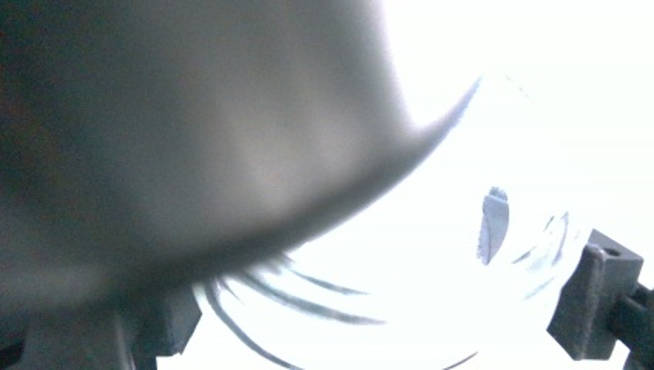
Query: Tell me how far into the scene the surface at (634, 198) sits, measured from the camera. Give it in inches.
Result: It's roughly 8.4 in from the lens.
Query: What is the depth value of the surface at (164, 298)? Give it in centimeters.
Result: The surface at (164, 298) sits about 7.0 cm away.
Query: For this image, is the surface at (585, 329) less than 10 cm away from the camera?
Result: yes
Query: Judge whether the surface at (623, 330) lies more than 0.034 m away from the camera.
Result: yes
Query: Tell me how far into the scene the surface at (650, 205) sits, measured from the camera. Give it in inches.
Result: The surface at (650, 205) sits about 8.2 in away.
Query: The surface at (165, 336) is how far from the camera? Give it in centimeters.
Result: 6.9 cm.
